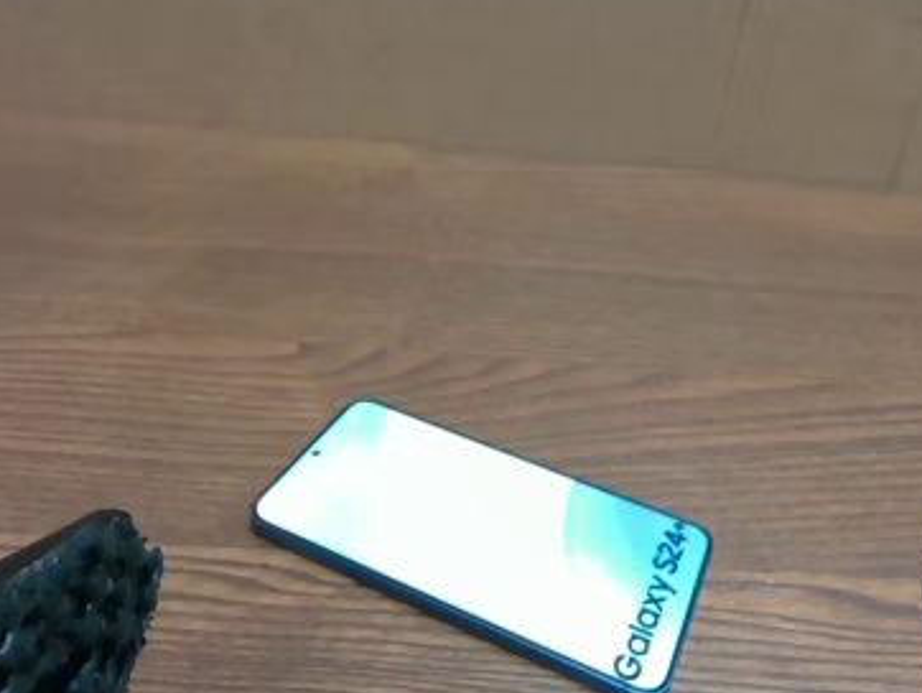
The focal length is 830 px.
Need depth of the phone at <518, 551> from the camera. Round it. 12 inches
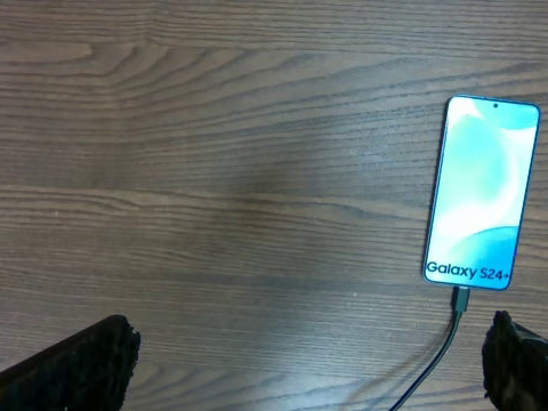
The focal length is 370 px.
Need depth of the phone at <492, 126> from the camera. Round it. 12 inches
